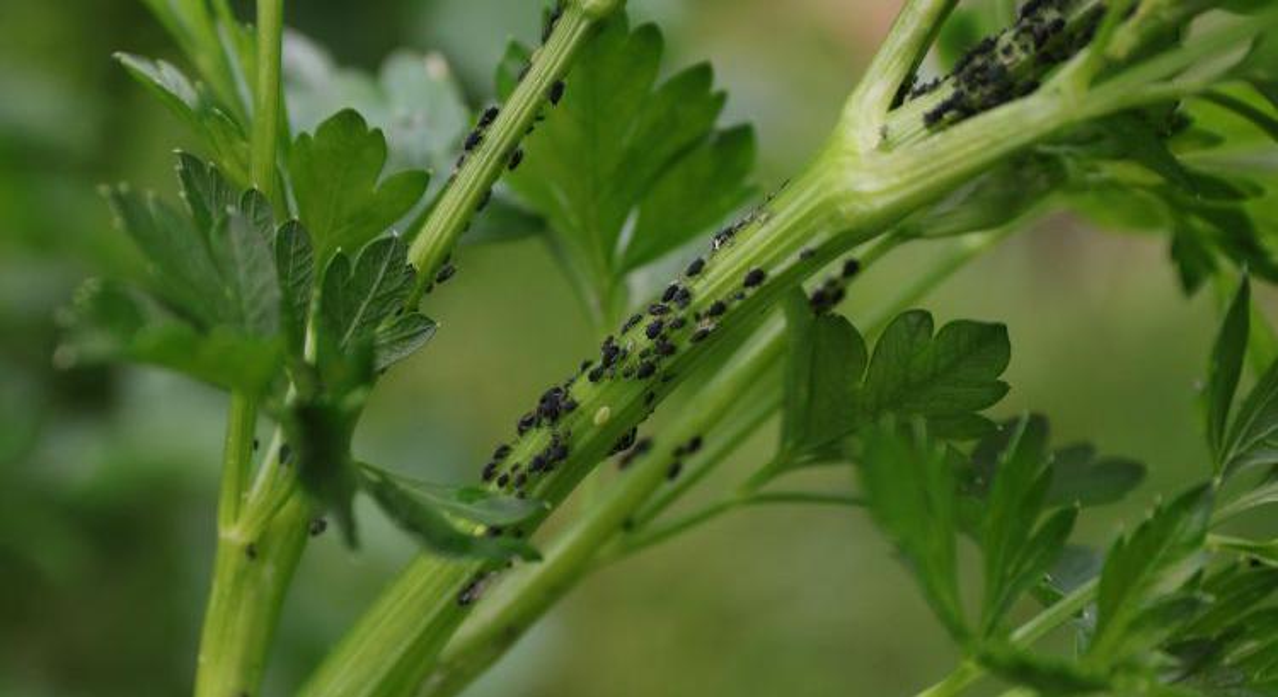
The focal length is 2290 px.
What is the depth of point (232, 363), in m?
0.19
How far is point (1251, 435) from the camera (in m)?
0.23
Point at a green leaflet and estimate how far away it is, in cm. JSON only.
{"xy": [627, 159], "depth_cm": 25.3}
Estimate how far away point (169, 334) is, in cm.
18.6
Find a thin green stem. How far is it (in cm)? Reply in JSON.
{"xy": [725, 508], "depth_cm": 24.7}
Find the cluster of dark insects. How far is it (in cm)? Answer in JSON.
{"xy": [626, 363], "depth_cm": 21.9}
